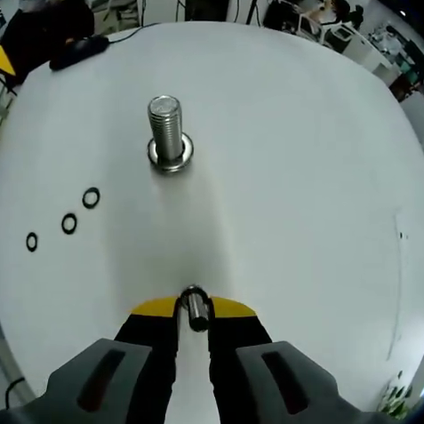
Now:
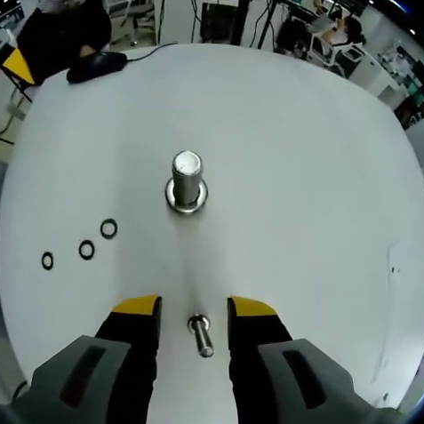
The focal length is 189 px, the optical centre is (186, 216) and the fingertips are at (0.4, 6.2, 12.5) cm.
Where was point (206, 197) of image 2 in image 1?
[192, 153]
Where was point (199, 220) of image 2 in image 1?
[186, 177]
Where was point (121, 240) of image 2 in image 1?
[105, 209]
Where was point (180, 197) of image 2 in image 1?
[163, 152]
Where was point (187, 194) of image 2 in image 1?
[169, 147]
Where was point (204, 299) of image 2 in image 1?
[197, 267]
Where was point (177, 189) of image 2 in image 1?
[158, 143]
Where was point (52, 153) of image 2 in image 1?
[36, 135]
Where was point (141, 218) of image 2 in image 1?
[124, 182]
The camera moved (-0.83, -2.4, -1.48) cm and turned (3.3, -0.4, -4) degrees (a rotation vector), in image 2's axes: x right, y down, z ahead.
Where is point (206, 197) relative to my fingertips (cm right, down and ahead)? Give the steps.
In image 1: (192, 153)
Lens distortion: small
Without the rotation = (192, 153) rotated by (-3.3, 0.4, 4) degrees = (197, 165)
Parallax in y = 165 − 197 = -32 px
Pixels from centre = 165 − 216 = -51 px
Depth = (focal length × move down − pixels from centre × move ahead) / parallax = (189 × (-2.4) − (-51) × (-1.48)) / (-32) = (-453.6 − 75.48) / (-32) = -529.08 / (-32) = 16.5 cm
Right of the camera = (x − centre x) × depth / focal length = (206 − 186) × 16.5 / 189 = 1.7 cm
Down from the camera = (y − centre y) × depth / focal length = (197 − 216) × 16.5 / 189 = -1.7 cm
Offset = (right, down, depth) − fingertips = (1.7, -1.7, 16.5) − (0.4, 6.2, 12.5) = (1.3, -7.9, 4.0) cm
Between the fingers? no
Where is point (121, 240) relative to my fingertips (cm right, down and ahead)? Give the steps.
In image 1: (105, 209)
Lens distortion: too large to triangulate
Estimated depth ≈ 16.0 cm
Right of the camera ≈ -5.8 cm
Down from the camera ≈ 2.1 cm
Offset = (right, down, depth) − fingertips = (-5.8, 2.1, 16.0) − (0.4, 6.2, 12.5) = (-6.2, -4.1, 3.5) cm
Between the fingers? no
